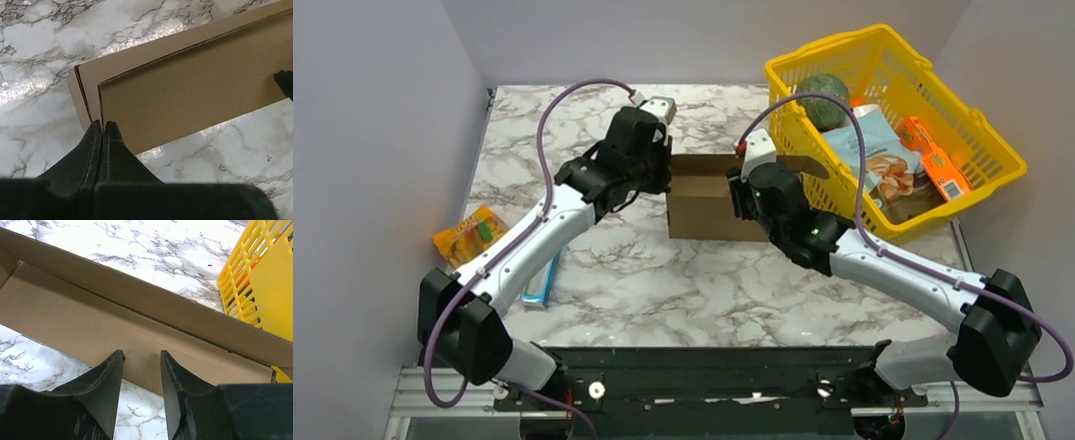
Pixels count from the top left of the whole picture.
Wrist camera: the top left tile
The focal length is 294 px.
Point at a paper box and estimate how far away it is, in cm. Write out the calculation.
Location: (205, 85)
Opposite edges: (208, 23), (238, 116)
Span in pixels = √((238 − 208)² + (116 − 23)²) = 98 px
Actual span ≈ 6.4 cm
Depth = focal length × actual span / span in pixels = 294 × 6.4 / 98 = 19.2 cm
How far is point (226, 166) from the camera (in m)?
0.382
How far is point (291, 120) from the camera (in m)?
0.401
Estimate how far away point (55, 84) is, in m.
0.342
